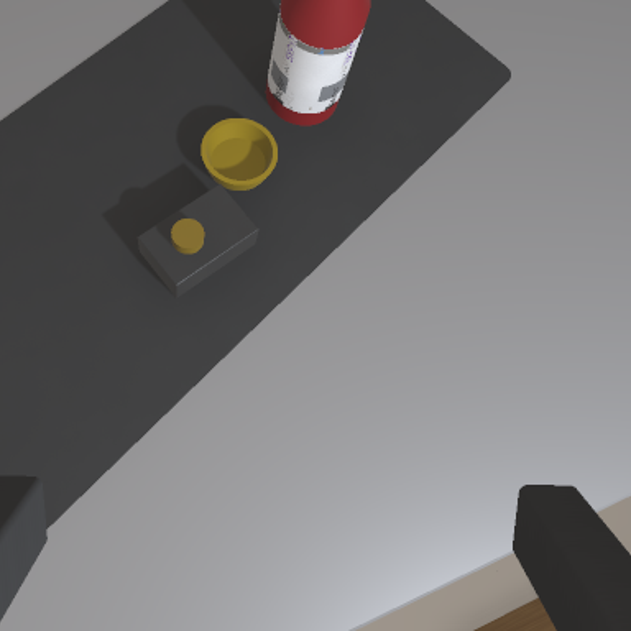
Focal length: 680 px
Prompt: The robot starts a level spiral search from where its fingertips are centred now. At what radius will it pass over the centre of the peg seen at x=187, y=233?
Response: ~18.2 centimeters

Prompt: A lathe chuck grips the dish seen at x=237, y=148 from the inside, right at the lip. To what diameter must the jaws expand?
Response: ~4.6 centimeters

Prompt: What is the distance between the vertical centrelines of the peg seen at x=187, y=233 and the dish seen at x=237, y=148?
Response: ~7.9 centimeters

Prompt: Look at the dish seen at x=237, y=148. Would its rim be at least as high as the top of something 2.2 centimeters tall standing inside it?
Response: no

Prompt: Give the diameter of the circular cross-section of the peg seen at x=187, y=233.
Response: ~2.1 centimeters

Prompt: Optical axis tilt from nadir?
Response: ~21 deg

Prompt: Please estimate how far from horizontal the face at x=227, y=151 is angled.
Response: ~1 deg

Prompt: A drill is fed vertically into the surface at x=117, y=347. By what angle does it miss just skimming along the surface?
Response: ~90 deg

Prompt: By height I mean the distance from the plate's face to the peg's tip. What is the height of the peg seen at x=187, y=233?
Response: ~0.9 centimeters

